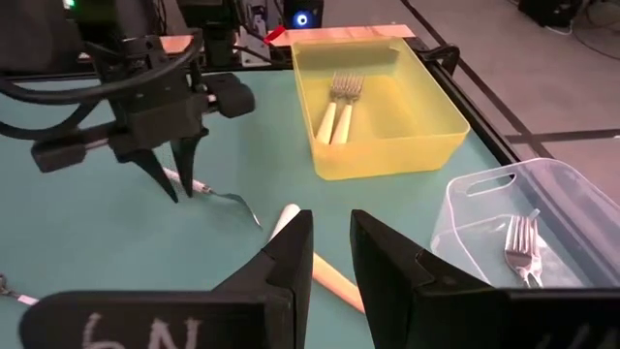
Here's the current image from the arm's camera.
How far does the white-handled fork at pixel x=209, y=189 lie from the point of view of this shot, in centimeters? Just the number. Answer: 37.3
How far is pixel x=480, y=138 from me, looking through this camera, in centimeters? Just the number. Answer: 44.5
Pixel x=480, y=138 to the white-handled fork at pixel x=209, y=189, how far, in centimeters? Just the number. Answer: 37.4
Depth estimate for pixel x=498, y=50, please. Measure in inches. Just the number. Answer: 96.6
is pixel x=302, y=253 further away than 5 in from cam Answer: no
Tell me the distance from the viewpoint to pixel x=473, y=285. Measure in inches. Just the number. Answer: 2.4
